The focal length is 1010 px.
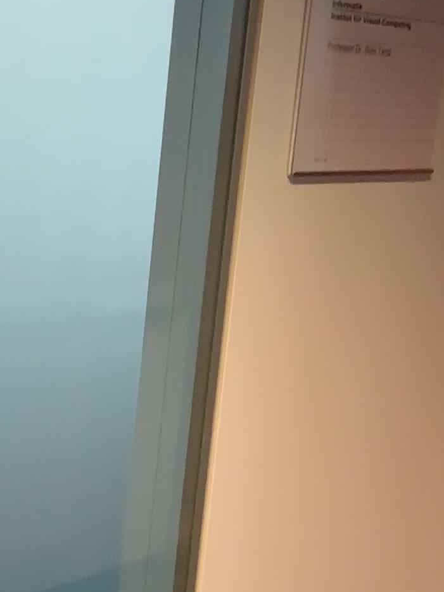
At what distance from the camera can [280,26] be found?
2.93 ft

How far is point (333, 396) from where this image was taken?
1075mm

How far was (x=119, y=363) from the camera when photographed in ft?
3.33

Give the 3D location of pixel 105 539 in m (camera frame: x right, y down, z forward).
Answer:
(-0.12, 0.25, 1.05)

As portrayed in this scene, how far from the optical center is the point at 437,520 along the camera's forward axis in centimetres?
127

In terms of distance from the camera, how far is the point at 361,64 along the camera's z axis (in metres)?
0.97

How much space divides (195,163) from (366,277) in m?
0.25

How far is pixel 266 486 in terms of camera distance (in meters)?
1.04

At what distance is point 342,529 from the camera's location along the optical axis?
3.75 feet

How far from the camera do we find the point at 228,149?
90 cm

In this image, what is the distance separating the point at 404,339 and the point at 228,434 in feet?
0.85

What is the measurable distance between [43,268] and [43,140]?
0.39 ft

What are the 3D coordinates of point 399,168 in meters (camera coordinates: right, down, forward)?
(0.19, -0.13, 1.04)

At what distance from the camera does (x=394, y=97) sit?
101cm

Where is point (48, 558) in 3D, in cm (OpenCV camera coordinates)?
(-17, 25, 101)
